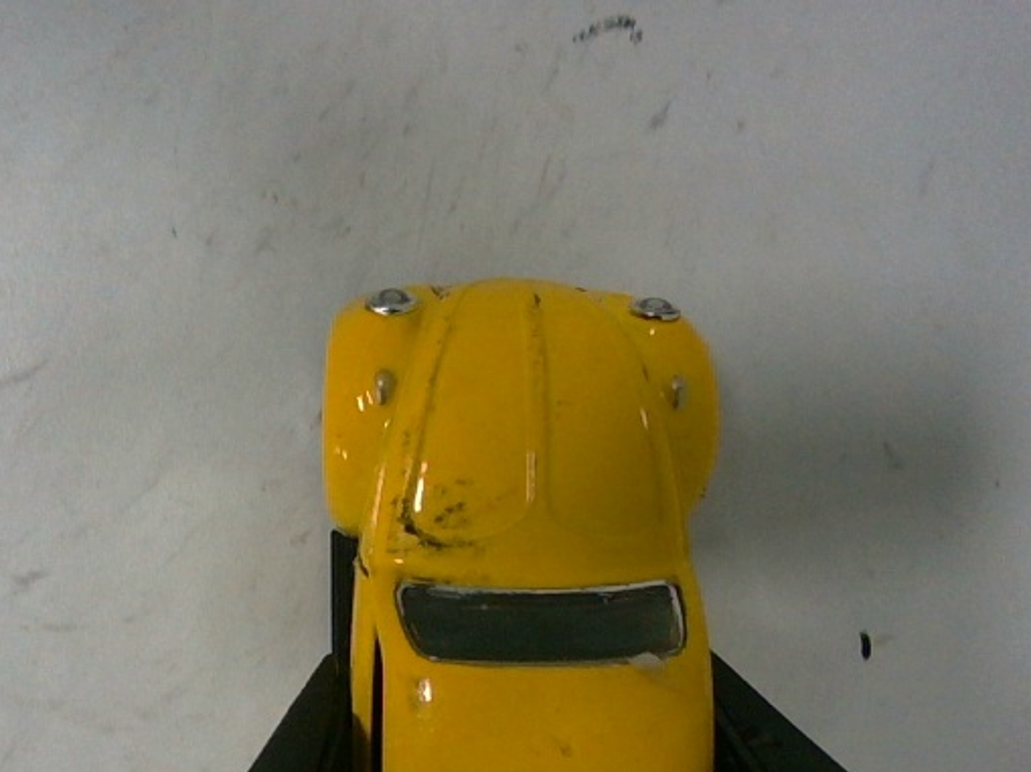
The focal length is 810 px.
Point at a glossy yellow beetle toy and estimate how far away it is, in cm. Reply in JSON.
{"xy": [527, 608], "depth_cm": 8.0}
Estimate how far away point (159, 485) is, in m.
0.106
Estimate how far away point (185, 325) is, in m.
0.102
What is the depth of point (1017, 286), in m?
0.118
